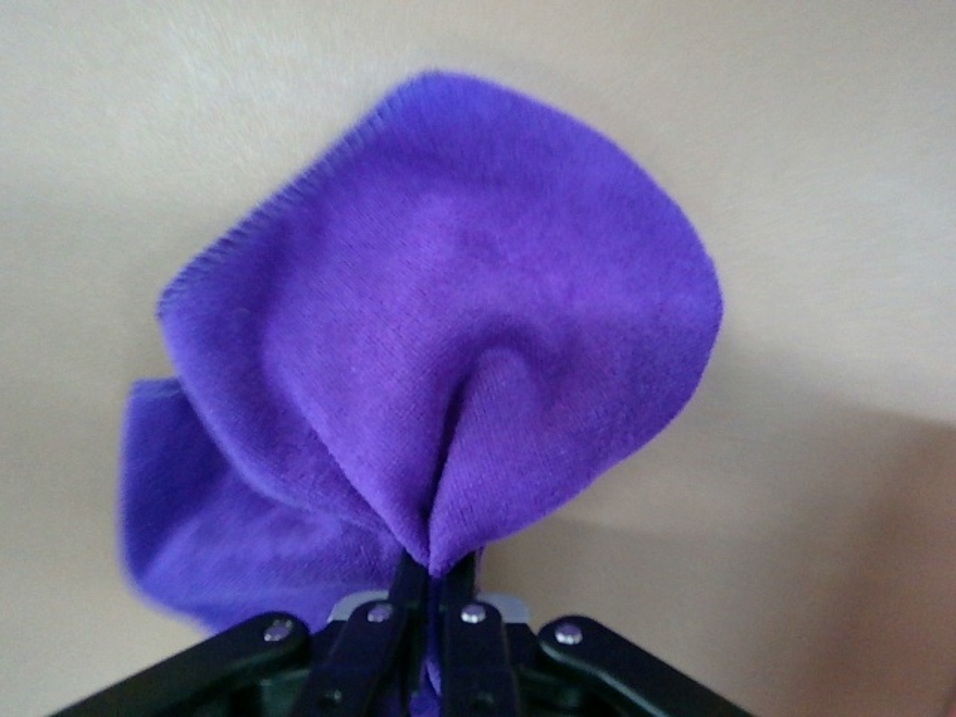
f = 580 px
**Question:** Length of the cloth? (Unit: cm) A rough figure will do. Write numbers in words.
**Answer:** twenty centimetres

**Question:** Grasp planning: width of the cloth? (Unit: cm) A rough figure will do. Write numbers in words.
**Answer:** twelve centimetres

